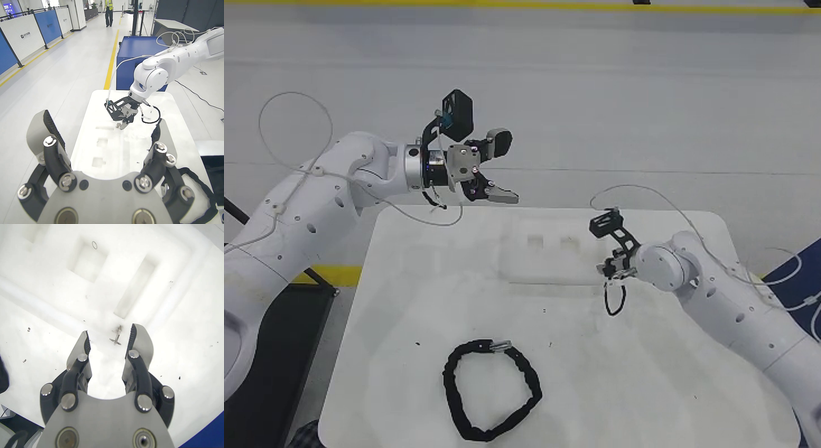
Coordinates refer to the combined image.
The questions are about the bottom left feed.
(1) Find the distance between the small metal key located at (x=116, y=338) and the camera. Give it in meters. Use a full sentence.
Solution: In this image, the depth of the small metal key located at (x=116, y=338) is roughly 0.170 meters.
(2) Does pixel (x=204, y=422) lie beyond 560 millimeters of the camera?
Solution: No.
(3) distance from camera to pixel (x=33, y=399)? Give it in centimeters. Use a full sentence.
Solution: From the lens, pixel (x=33, y=399) is about 26.7 centimeters away.
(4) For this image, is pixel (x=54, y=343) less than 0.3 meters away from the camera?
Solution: Yes.
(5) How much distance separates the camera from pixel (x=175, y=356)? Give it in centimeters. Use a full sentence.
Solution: The estimated depth of pixel (x=175, y=356) from the camera is 21.7 centimeters.
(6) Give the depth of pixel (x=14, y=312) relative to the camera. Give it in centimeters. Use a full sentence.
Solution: Seen from the camera, pixel (x=14, y=312) lies at a depth of 19.9 centimeters.
